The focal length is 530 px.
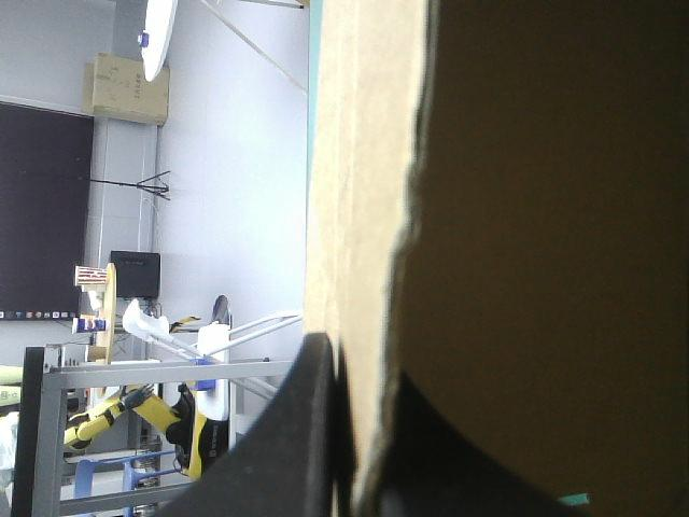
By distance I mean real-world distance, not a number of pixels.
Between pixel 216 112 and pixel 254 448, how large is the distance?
3.44m

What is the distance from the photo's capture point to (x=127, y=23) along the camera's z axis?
177.88 inches

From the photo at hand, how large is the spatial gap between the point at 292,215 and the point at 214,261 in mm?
948

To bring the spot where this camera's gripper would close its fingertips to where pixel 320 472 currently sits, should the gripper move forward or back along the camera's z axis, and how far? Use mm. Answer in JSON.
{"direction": "back", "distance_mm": 53}

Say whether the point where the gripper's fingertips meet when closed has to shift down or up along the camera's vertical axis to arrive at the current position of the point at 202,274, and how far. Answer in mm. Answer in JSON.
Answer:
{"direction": "down", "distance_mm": 231}

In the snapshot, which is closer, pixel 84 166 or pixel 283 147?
pixel 283 147

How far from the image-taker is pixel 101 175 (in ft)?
14.32

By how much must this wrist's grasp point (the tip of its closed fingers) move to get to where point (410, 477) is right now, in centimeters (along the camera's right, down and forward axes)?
(0.7, -0.2, -5.5)

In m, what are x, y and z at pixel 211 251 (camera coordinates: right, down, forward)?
(-0.780, 0.118, 3.232)

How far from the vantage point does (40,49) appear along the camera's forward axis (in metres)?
4.37

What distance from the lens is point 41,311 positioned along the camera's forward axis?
13.201 feet

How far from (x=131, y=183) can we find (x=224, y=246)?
5.869 feet

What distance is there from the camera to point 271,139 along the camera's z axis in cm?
266.2

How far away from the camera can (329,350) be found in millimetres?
104

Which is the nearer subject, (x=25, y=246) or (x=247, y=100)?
(x=247, y=100)

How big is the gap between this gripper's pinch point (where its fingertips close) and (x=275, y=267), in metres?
2.42

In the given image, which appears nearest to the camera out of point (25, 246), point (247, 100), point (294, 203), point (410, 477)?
point (410, 477)

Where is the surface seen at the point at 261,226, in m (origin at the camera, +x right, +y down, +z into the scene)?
(-0.399, -0.027, 2.686)

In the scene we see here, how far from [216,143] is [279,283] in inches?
48.72

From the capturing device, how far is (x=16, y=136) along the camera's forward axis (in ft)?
13.60

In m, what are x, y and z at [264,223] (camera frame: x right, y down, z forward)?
(-0.379, -0.043, 2.654)

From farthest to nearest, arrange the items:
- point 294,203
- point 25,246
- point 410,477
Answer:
point 25,246, point 294,203, point 410,477

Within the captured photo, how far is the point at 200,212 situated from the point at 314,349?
3.47 meters

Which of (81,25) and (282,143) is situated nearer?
(282,143)

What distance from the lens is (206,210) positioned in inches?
132.45

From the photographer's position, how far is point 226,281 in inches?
118.00

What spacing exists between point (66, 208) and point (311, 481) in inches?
183.96
